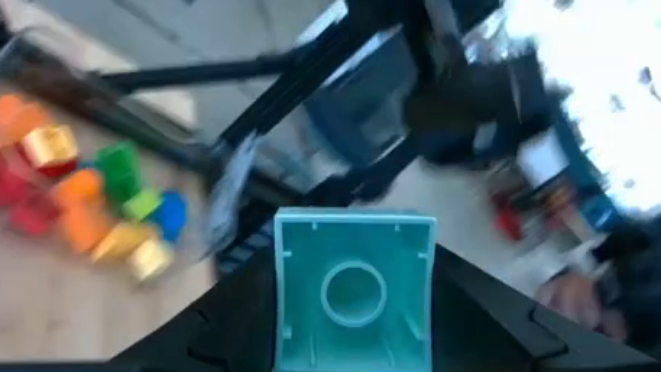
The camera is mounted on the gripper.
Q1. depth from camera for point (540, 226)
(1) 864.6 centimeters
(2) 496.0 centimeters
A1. (2) 496.0 centimeters

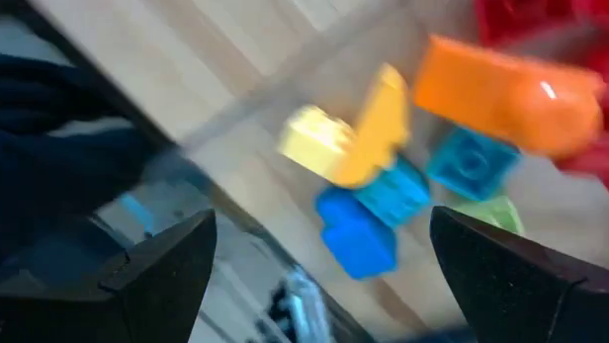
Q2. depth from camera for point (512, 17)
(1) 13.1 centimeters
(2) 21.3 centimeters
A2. (1) 13.1 centimeters

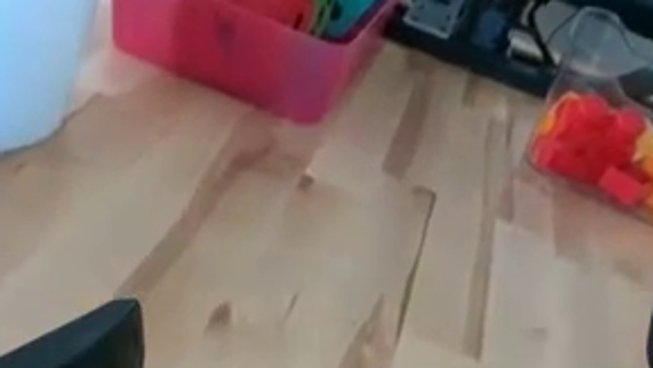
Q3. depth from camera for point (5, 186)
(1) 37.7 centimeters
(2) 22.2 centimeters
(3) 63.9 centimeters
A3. (1) 37.7 centimeters

